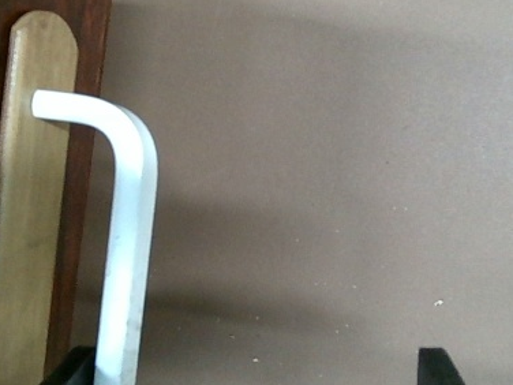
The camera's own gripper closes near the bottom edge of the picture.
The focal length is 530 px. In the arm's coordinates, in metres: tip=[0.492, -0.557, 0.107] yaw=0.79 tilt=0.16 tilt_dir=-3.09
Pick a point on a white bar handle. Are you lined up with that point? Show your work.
White bar handle: pixel (134, 197)
Spot straight below the gripper: (302, 297)
Offset right in the image ≈ -0.026 m
Offset up in the image ≈ 0.056 m
Image right, in the arm's axes = (cos(yaw), sin(yaw)) = (cos(0.79), sin(0.79)) = (0.704, 0.710)
Image up, in the arm's axes = (-sin(yaw), cos(yaw)) = (-0.710, 0.704)
Move = offset right × image right + offset up × image up = -0.026 × (0.704, 0.710) + 0.056 × (-0.710, 0.704) = (-0.058, 0.021) m
Goal = tip + move = (0.492, -0.557) + (-0.058, 0.021) = (0.434, -0.536) m
Distance to move = √((-0.058)² + 0.021²) = 0.062 m
Lined up (within 0.02 m)? 0.062 ≥ 0.02, so no
